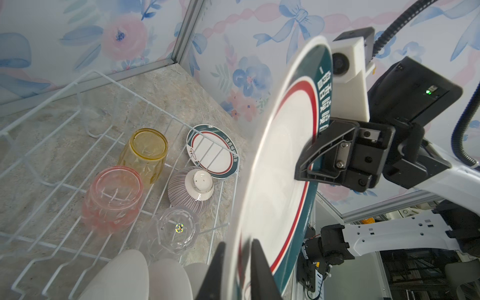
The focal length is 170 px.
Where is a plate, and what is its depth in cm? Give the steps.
Position in the image: (224, 166)
Opposite edges: (188, 133), (237, 167)
Span in pixels = √((237 − 188)² + (167 − 133)²) = 60 px
Physical span ≈ 17.8 cm
Distance from the camera = focal length × physical span ÷ span in pixels = 170 × 17.8 ÷ 60 = 50.4 cm
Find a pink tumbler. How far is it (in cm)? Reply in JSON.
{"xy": [112, 203], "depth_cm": 22.8}
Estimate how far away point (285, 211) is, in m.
0.153
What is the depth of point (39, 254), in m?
0.241
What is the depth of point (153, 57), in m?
0.586
